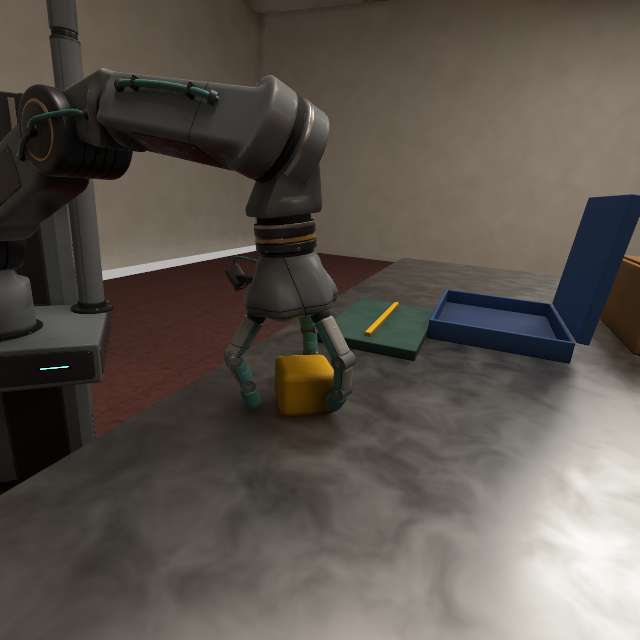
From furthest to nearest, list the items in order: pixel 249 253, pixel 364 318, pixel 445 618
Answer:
pixel 249 253, pixel 364 318, pixel 445 618

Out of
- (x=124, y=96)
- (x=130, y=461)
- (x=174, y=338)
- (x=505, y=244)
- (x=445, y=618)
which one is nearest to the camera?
(x=445, y=618)

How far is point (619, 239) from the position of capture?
0.568 metres

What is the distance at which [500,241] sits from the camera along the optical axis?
245.47 inches

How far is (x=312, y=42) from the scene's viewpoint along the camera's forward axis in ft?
21.439

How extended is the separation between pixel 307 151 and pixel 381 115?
22.583ft

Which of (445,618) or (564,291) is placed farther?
(564,291)

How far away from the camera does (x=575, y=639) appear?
22.7 cm

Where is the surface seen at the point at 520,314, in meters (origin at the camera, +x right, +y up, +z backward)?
(0.433, 0.012, -0.880)

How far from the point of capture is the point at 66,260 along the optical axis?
960 millimetres

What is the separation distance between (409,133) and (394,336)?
21.389 ft

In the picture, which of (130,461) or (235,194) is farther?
(235,194)

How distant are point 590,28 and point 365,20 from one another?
3.042m

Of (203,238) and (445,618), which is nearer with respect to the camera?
(445,618)

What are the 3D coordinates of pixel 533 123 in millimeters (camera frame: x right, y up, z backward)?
(2989, 2751, -5703)

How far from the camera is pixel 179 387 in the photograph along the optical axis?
7.090ft

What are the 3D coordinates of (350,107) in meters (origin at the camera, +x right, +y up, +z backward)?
(0.492, 3.425, -6.566)

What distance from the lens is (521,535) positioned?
0.296m

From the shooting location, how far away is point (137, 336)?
111.53 inches

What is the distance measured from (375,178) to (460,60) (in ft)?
6.472

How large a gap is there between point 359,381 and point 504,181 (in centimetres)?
646.4

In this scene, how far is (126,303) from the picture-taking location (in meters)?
3.578

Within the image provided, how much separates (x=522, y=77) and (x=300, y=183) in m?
6.776
